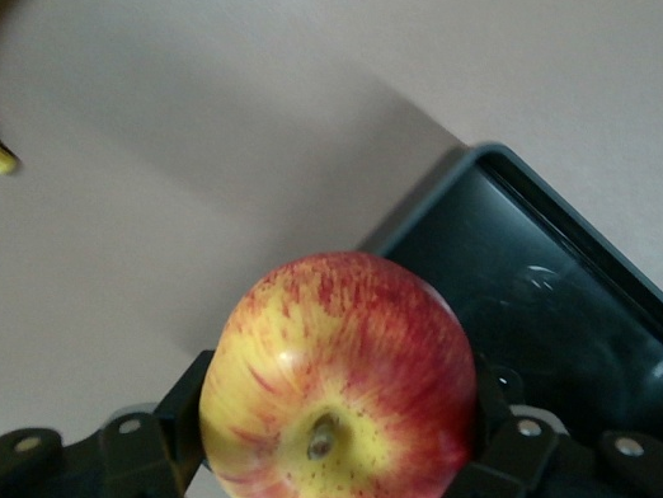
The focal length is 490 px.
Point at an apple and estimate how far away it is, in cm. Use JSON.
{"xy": [339, 379], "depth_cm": 11.0}
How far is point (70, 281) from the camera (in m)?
0.364
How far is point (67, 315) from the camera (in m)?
0.370
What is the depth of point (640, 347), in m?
0.359
